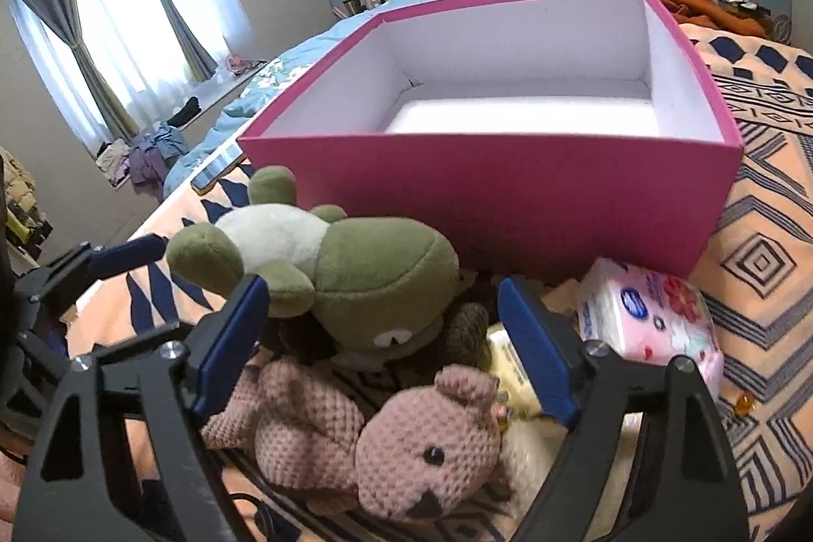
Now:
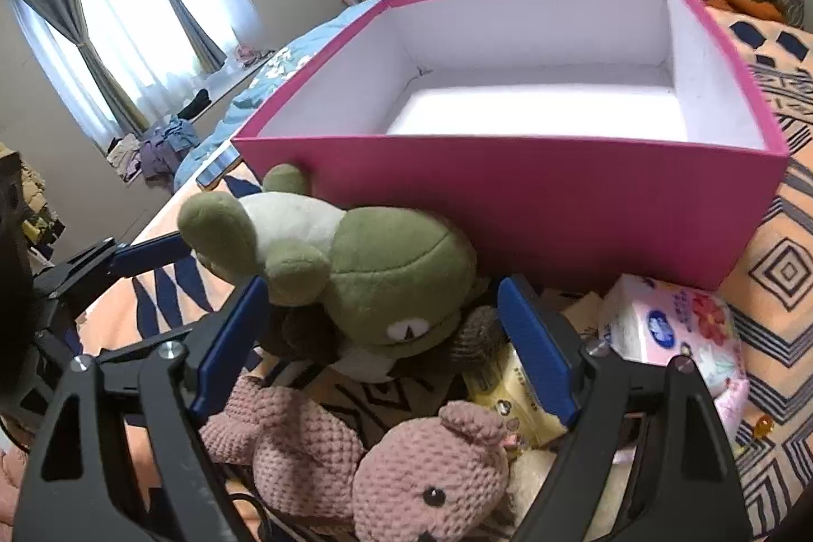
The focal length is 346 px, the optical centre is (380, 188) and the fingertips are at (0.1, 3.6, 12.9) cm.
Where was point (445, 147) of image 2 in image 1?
[437, 144]
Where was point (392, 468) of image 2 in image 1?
[394, 430]
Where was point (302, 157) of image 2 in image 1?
[301, 156]
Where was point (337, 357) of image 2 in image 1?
[332, 352]
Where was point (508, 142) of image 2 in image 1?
[492, 139]
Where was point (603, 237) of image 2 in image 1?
[579, 225]
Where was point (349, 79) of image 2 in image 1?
[342, 91]
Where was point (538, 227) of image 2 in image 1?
[520, 217]
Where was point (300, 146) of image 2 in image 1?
[302, 144]
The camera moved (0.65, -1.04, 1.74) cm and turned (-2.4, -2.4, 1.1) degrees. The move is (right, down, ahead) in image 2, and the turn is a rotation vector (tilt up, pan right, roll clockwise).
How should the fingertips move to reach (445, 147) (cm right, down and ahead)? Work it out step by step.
In image 1: (437, 144)
Lens distortion: small
Corrected for the turn = (437, 144) rotated by (2.4, 2.4, -1.1) degrees = (451, 128)
Parallax in y = 128 − 147 = -19 px
Pixels from centre = 128 − 188 = -60 px
Depth = (focal length × move down − pixels from centre × move ahead) / parallax = (346 × (-1.04) − (-60) × 1.74) / (-19) = (-359.84 − (-104.4)) / (-19) = -255.44 / (-19) = 13.4 cm
Right of the camera = (x − centre x) × depth / focal length = (445 − 380) × 13.4 / 346 = 2.5 cm
Down from the camera = (y − centre y) × depth / focal length = (147 − 188) × 13.4 / 346 = -1.6 cm
From the fingertips = (right, down, depth) − fingertips = (2.5, -1.6, 13.4) − (0.1, 3.6, 12.9) = (2.4, -5.2, 0.5) cm
Between the fingers? no
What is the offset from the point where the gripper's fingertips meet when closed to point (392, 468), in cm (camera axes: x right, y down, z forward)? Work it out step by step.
In image 1: (394, 430)
Lens distortion: too large to triangulate
Depth ≈ 8.5 cm
Right of the camera ≈ 0.4 cm
Down from the camera ≈ 9.1 cm
From the fingertips = (right, down, depth) − fingertips = (0.4, 9.1, 8.5) − (0.1, 3.6, 12.9) = (0.3, 5.5, -4.4) cm
Between the fingers? no
